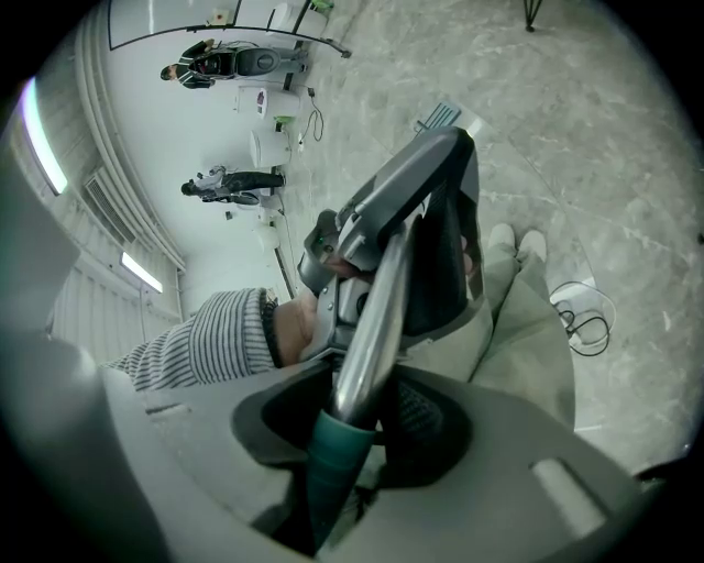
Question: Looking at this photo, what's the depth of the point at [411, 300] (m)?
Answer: 0.097m, roughly.

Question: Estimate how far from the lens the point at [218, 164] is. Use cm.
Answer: The camera is 196.9cm from the point at [218, 164].

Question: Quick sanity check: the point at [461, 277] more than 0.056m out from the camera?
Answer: yes

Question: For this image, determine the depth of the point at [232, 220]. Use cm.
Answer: Approximately 313.3cm.

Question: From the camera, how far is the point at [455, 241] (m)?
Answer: Roughly 0.078m.

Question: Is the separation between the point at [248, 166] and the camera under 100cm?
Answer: no

